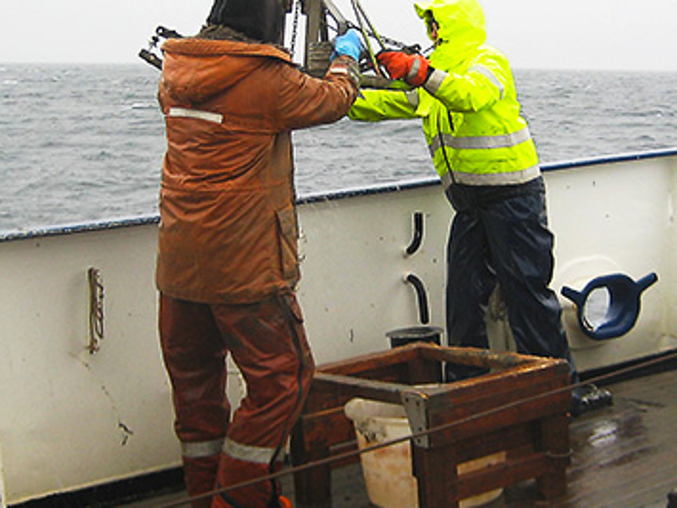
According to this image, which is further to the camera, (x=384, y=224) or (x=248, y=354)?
(x=384, y=224)

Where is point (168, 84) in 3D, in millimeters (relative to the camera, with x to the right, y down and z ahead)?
(-530, -527, 3912)

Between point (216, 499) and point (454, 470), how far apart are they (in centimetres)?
76

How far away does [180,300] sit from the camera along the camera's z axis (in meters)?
4.02

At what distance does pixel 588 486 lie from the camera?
14.0 feet

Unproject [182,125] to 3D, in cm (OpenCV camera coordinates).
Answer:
(-49, -40, 389)

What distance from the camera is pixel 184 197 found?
3.89 m

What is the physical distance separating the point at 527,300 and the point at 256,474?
1456mm

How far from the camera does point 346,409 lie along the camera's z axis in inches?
169

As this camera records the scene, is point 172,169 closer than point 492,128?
Yes

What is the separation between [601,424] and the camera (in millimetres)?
4981

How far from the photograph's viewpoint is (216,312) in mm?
3921

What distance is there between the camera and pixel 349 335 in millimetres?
5057

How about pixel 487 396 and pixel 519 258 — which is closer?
pixel 487 396

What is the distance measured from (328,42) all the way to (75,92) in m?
52.1

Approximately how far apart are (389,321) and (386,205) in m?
0.48

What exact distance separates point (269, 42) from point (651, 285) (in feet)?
8.46

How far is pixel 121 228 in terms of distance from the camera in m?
4.42

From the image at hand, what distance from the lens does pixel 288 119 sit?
3.88 meters

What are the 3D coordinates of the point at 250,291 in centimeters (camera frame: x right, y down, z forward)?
(-27, 11, 386)

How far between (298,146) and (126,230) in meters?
31.1
